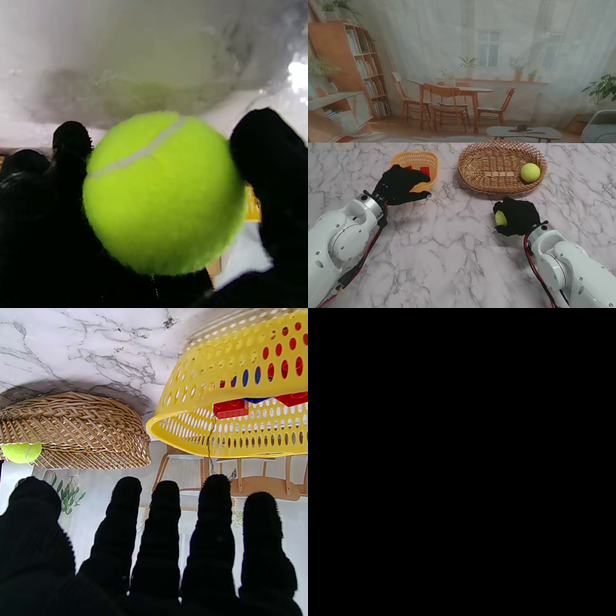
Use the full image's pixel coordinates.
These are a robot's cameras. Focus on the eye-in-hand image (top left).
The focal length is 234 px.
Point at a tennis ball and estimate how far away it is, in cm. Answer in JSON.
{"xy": [162, 193], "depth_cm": 7.7}
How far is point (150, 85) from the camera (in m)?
0.094
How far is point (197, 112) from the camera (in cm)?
12.4
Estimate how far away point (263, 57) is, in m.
0.080
